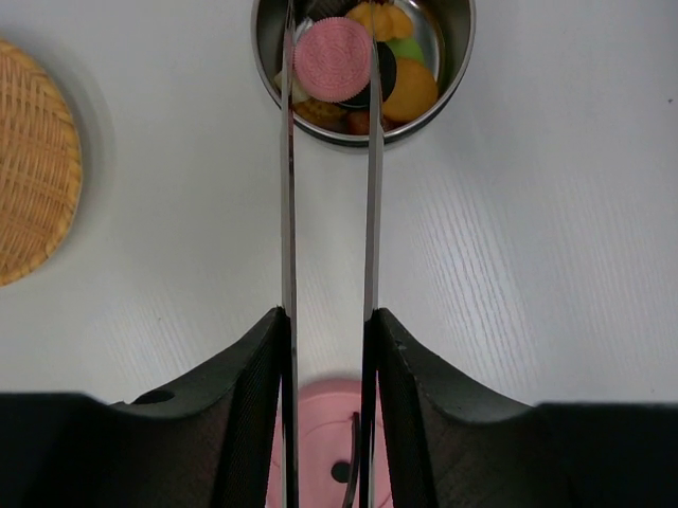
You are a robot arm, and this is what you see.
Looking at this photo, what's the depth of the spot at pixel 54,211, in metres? approx. 0.28 m
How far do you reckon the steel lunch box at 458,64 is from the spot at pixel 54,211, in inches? approx. 11 in
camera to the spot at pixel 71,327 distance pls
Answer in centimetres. approx. 31 cm
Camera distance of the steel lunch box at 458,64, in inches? approx. 9 in
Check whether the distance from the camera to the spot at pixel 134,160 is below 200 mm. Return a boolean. false
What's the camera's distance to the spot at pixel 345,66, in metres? approx. 0.23 m
